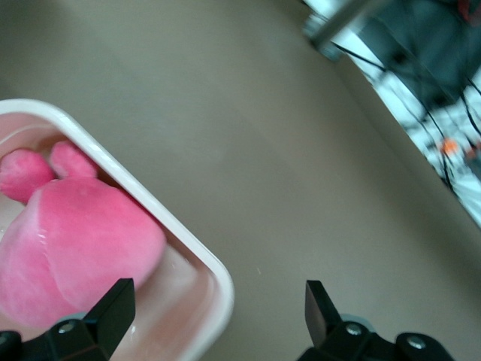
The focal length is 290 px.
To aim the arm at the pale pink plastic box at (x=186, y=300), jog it 6.8 centimetres left and 13.9 centimetres down.
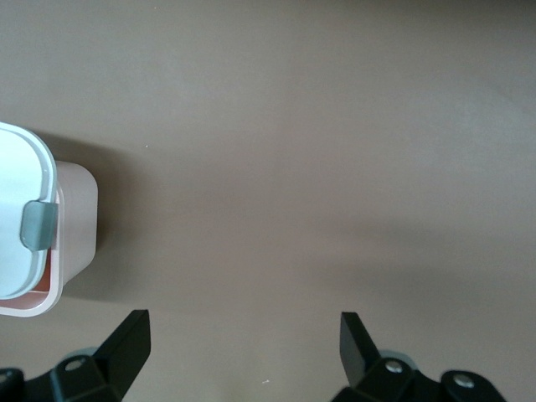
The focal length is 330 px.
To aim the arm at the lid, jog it 28.7 centimetres left and 2.3 centimetres up.
